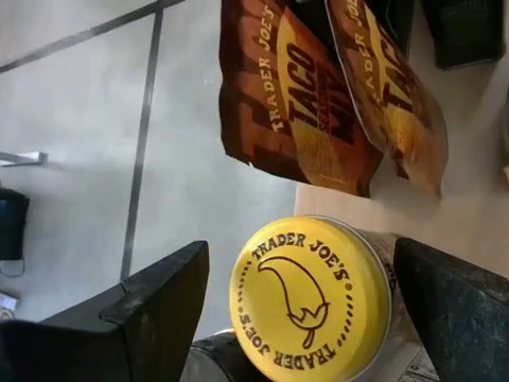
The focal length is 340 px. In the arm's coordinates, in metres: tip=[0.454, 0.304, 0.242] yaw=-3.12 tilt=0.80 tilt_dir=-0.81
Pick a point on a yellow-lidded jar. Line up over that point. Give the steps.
Yellow-lidded jar: at (308, 297)
Spot straight below the gripper: (304, 253)
Error right in the image ≈ 0.009 m
Error up in the image ≈ -0.012 m
Image right, in the arm's axes = (cos(yaw), sin(yaw)) = (cos(-3.12), sin(-3.12)) = (-1.000, -0.022)
Image up, in the arm's axes = (-sin(yaw), cos(yaw)) = (0.022, -1.000)
Move = error right * image right + error up * image up = 0.009 * (-1.000, -0.022) + (-0.012) * (0.022, -1.000) = (-0.009, 0.012) m
New position = tip + move = (0.454, 0.304) + (-0.009, 0.012) = (0.445, 0.316) m
Length of the move = sqrt((-0.009)^2 + 0.012^2) = 0.015 m
Lined up before the move (within 0.02 m)? 0.015 < 0.02, so yes
